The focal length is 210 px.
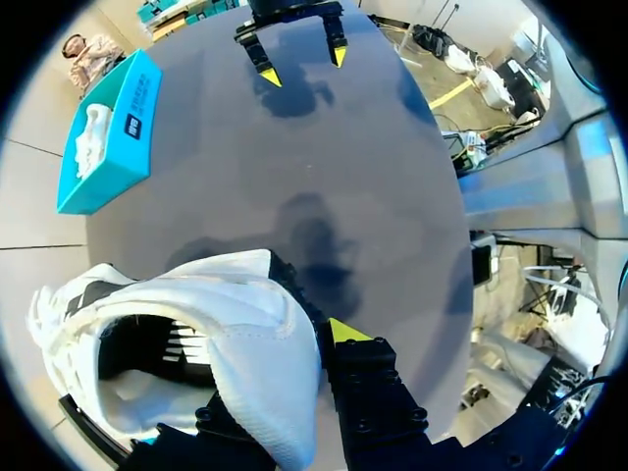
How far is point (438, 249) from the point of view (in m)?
0.350

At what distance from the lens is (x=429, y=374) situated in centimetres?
35.3

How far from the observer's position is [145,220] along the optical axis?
1.108 feet

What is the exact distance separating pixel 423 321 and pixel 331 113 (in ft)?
1.464

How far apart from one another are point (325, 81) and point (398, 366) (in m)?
0.618

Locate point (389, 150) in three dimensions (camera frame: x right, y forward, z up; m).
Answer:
(0.144, 0.346, 0.169)

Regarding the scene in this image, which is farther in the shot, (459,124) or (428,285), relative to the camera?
(459,124)

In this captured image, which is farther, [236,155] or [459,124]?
[459,124]

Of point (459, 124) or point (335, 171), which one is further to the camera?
point (459, 124)

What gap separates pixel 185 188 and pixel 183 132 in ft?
0.443

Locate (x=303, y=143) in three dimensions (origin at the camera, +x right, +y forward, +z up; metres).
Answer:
(-0.016, 0.343, 0.173)

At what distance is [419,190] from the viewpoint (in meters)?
0.348

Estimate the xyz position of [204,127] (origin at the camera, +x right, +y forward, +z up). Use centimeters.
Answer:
(-22.2, 33.9, 23.3)

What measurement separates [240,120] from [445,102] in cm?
167.6

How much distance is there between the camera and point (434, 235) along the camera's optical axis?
34.9cm

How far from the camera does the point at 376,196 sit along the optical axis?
346 millimetres

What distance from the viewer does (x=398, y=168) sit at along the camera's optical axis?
13.65 inches

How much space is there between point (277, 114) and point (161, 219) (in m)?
0.311

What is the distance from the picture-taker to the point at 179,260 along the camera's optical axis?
0.340 metres

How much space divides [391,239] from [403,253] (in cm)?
3.6

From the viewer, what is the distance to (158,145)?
0.336 meters
